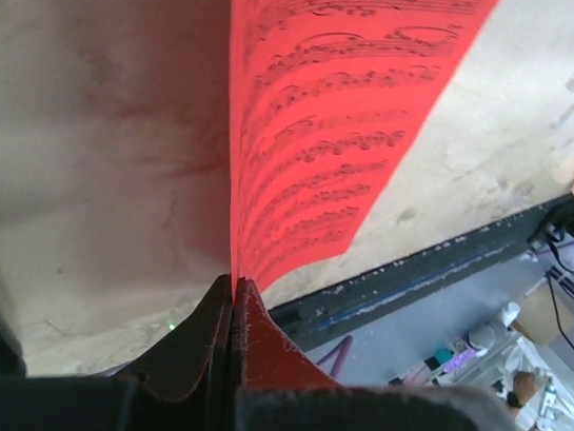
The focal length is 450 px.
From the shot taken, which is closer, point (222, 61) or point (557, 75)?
point (222, 61)

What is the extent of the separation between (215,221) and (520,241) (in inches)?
21.14

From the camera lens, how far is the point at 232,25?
0.461ft

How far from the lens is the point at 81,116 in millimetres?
141

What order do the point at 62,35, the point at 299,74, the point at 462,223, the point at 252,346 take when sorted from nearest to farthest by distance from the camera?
the point at 252,346 → the point at 62,35 → the point at 299,74 → the point at 462,223

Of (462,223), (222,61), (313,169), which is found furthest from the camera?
(462,223)

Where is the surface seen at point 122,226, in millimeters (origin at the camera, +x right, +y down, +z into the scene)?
(-70, 4, 189)

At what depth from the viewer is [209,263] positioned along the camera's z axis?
0.25 m

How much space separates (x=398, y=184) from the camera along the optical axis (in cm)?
30.9

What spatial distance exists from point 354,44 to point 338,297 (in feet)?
0.85

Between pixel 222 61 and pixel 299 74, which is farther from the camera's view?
pixel 299 74

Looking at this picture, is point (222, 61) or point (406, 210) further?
point (406, 210)

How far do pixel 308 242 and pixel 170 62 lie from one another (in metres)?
0.17

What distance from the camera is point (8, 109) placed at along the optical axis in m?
0.13

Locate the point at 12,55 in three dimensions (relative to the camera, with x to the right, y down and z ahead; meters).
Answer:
(-0.074, -0.043, 0.116)

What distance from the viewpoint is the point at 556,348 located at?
1.04m

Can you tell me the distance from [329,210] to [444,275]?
30.7 centimetres

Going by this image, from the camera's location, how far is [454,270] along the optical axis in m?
0.54

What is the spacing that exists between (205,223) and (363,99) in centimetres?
9.7

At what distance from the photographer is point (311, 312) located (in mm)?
392

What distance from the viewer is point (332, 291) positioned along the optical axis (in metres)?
0.39

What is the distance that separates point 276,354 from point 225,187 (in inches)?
5.31

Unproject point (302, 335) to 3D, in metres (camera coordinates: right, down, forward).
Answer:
(0.014, 0.109, 0.416)
